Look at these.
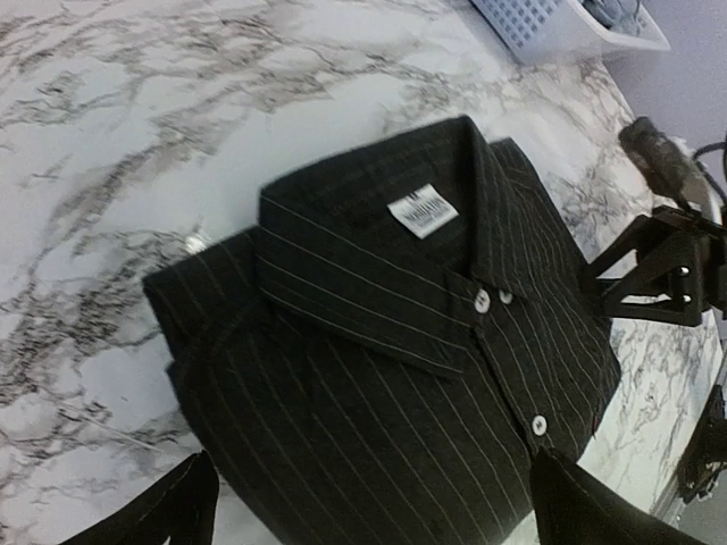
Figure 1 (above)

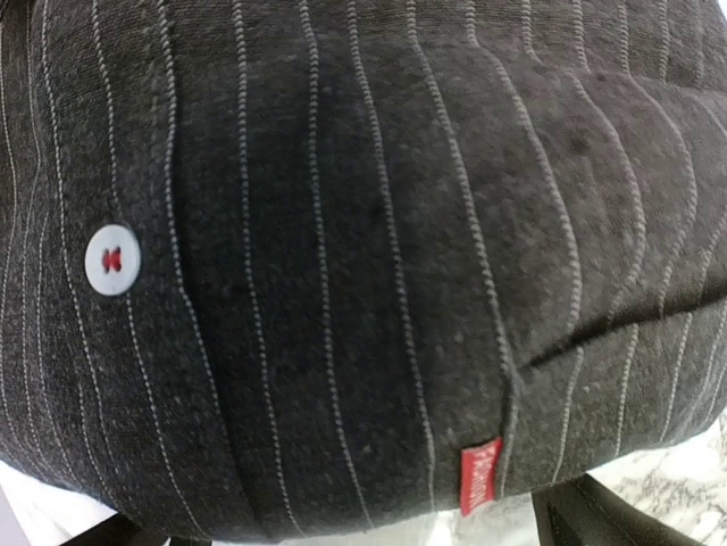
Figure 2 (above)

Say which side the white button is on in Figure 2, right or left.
left

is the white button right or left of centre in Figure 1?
right

